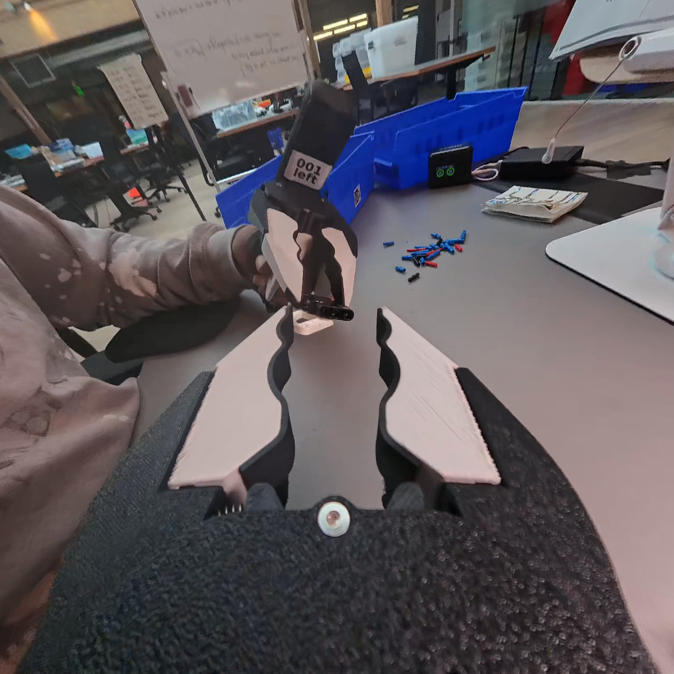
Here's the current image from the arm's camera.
Input: Can you tell how much farther the camera is from the spot at pixel column 186, row 25 than from the spot at pixel column 312, row 410?
Output: 146.6 centimetres
Input: Who's closer to the camera, the spot at pixel column 354, row 423 or the spot at pixel column 547, row 544?
Output: The spot at pixel column 547, row 544
Input: How much distance separates the camera from the spot at pixel column 51, row 132?
Output: 445.7 centimetres
Input: Camera-to-spot at pixel column 166, row 127 range?
Output: 370.4 centimetres
Input: Can you estimate how far the spot at pixel column 166, row 127 is from the spot at pixel column 312, row 410?
Output: 497.8 centimetres
Input: What is the distance between the spot at pixel column 354, row 423 and the spot at pixel column 566, row 52, measured point to point?
Output: 39.3 centimetres
Input: In this picture, how far from the camera is the spot at pixel column 566, row 52?
Output: 26.5 centimetres
